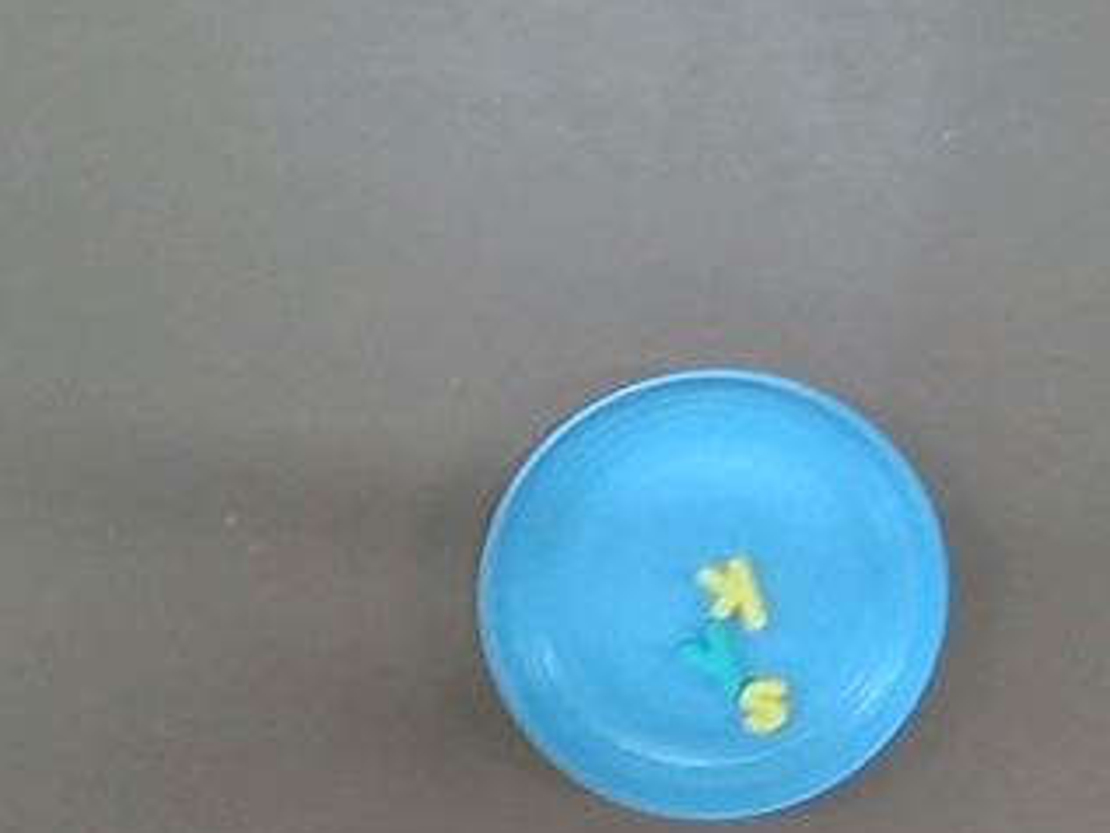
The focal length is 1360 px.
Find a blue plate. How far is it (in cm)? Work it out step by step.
Location: (719, 554)
Opposite edges: (481, 595), (947, 595)
Apparent span = 947 - 481 = 466 px
Physical span ≈ 19.8 cm
Distance from the camera = focal length × physical span / apparent span = 1360 × 19.8 / 466 = 57.8 cm
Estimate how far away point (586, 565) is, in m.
0.593
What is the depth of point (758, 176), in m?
0.563
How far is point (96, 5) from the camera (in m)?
0.545
